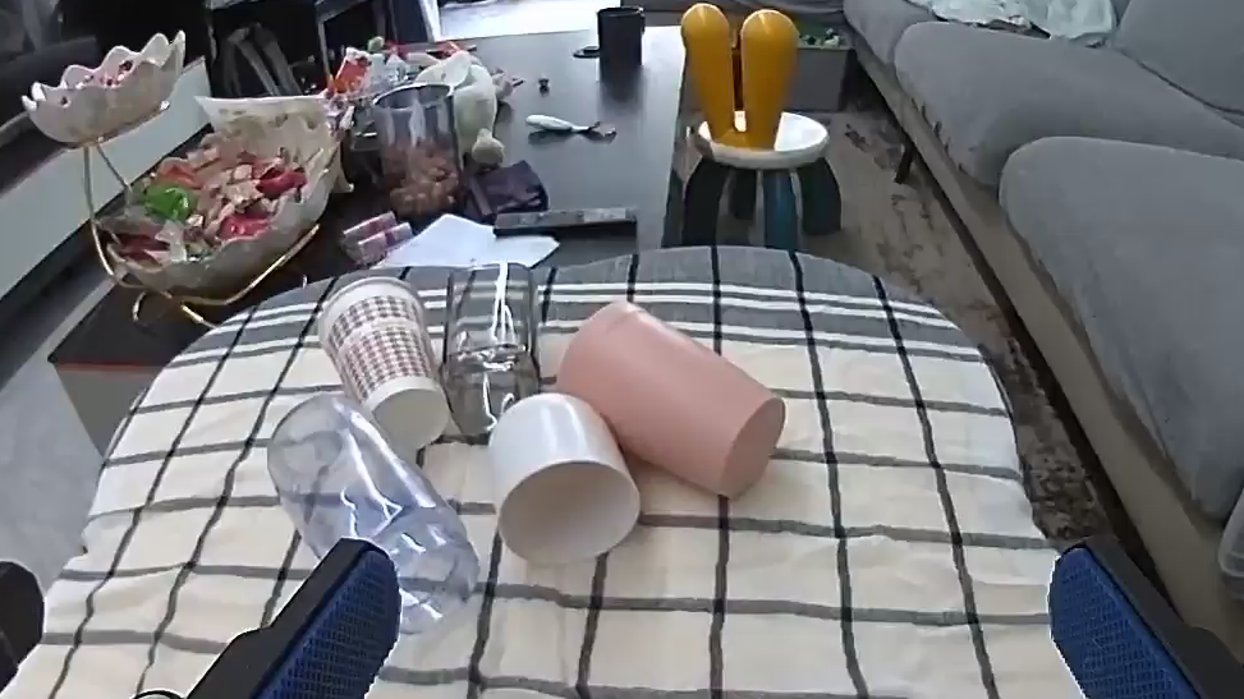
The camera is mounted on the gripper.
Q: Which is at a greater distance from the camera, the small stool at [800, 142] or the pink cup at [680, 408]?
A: small stool
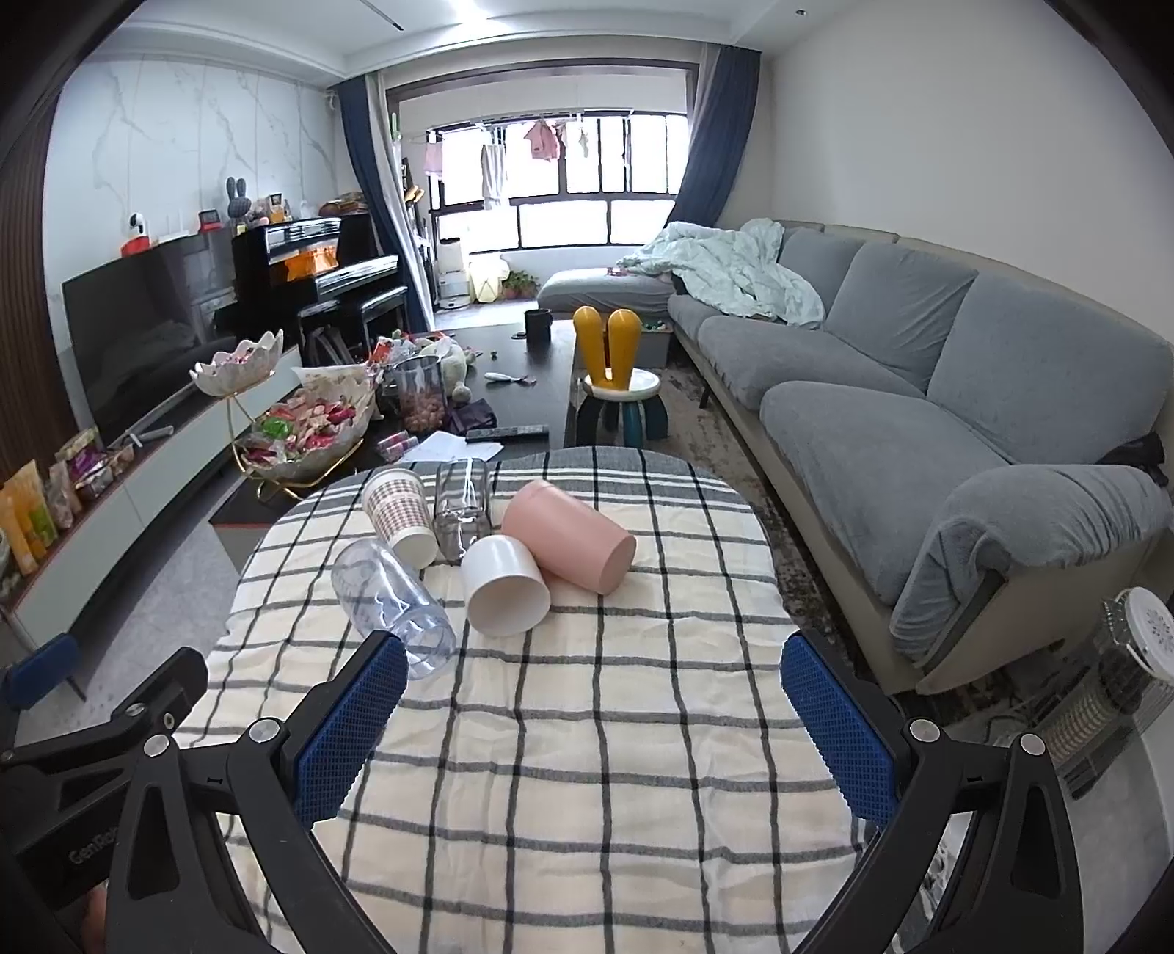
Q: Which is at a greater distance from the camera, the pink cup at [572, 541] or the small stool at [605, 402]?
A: small stool
